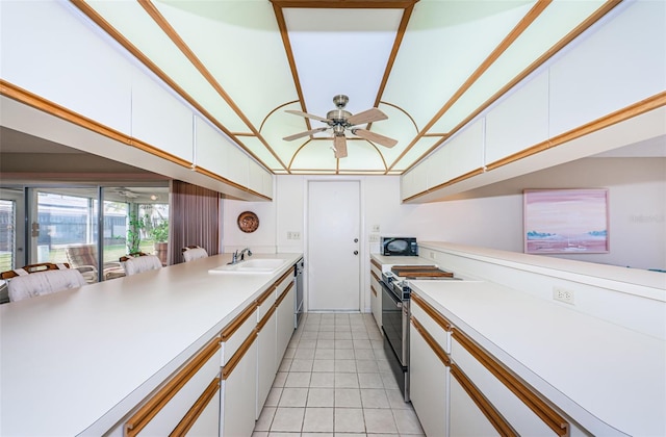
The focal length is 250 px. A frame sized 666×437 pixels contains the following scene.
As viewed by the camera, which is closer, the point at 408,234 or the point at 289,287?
the point at 289,287

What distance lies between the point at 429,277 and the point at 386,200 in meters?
1.94

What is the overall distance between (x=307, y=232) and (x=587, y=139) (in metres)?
3.35

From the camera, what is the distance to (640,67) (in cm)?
86

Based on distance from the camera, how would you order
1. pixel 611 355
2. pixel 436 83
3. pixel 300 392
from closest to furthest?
1. pixel 611 355
2. pixel 436 83
3. pixel 300 392

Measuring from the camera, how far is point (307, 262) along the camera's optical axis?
403 centimetres

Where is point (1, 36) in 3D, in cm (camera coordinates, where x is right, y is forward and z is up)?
(-95, 72, 52)

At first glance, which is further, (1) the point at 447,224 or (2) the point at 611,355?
(1) the point at 447,224

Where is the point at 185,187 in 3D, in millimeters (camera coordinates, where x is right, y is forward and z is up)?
(-2101, 3596, 438)

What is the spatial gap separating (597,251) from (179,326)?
4873 millimetres

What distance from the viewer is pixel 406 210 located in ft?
13.0

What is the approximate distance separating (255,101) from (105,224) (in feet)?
11.4

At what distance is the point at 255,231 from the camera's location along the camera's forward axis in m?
3.94

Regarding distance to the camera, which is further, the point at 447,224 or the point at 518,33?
the point at 447,224

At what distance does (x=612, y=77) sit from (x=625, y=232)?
12.9 feet

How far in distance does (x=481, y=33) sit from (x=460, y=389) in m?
1.72

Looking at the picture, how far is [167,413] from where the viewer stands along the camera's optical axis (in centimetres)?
77

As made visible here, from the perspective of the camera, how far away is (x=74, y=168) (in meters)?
3.66

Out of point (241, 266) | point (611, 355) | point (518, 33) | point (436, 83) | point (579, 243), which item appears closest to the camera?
point (611, 355)

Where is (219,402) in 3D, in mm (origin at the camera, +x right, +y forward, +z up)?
(-507, 1121, -817)

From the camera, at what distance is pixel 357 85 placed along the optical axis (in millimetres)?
1885

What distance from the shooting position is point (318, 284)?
13.3 ft

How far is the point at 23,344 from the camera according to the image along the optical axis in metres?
0.83
